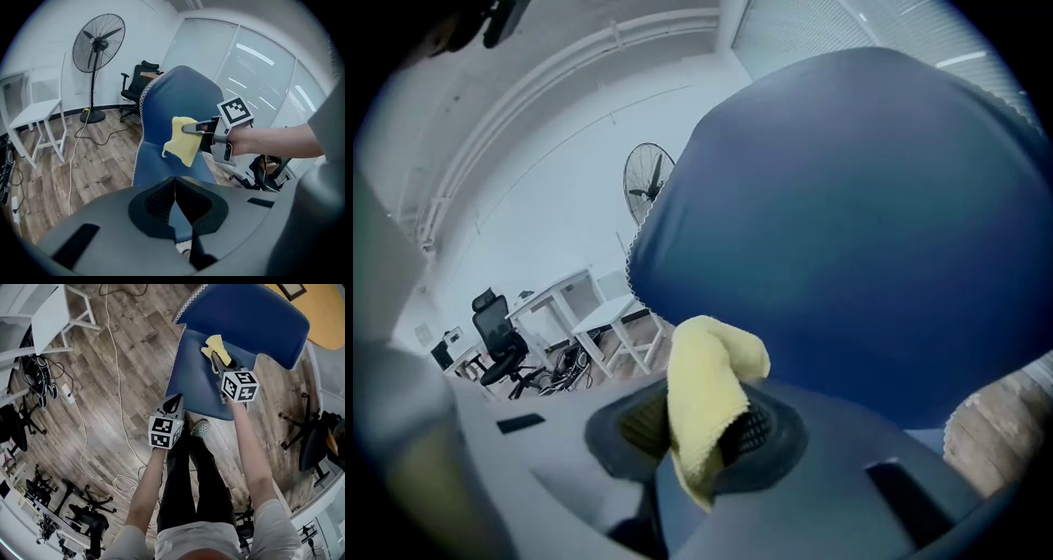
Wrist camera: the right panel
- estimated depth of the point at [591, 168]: 1.233 m.
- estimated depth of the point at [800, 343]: 0.127 m.
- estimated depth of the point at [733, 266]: 0.149 m.
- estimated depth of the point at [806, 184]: 0.097 m.
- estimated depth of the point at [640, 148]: 0.936 m.
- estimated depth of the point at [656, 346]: 1.110 m.
